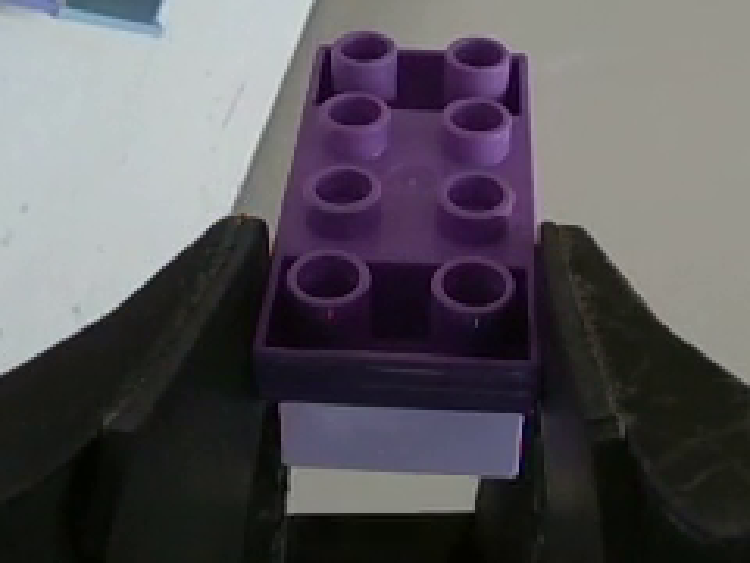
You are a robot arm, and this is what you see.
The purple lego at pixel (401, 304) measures thirty-one millimetres across.
